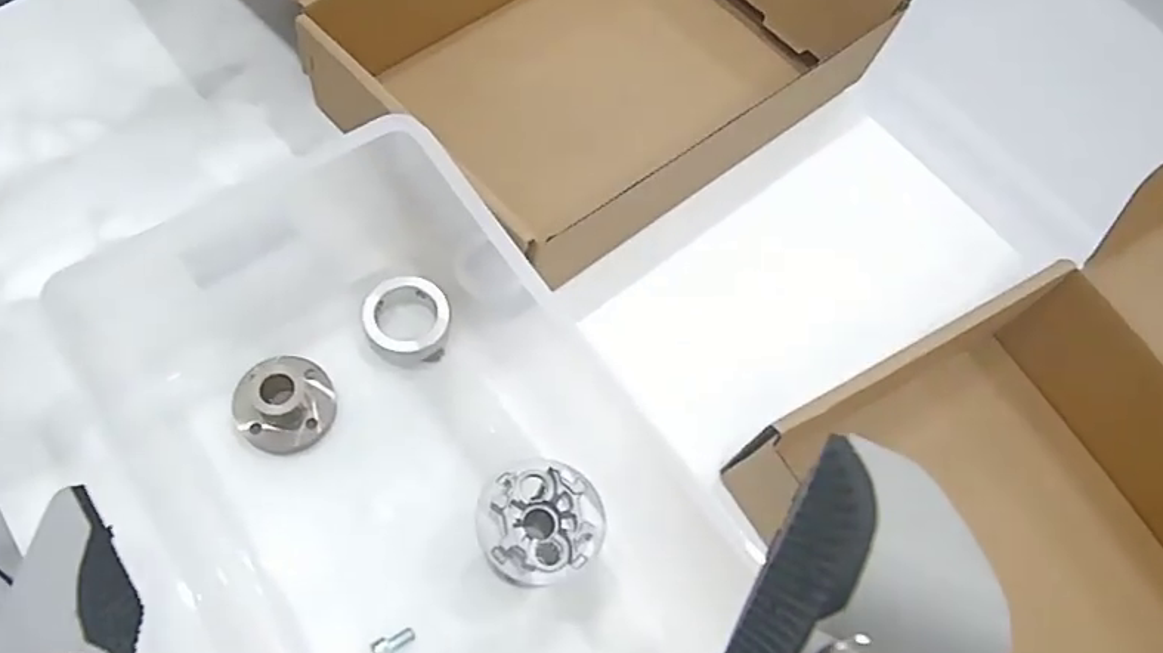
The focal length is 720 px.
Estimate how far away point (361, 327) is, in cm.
41.1
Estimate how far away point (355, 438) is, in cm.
38.8
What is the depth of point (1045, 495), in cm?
37.9
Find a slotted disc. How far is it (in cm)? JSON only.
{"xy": [538, 523], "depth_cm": 32.6}
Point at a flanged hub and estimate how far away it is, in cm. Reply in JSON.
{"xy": [282, 405], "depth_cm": 36.8}
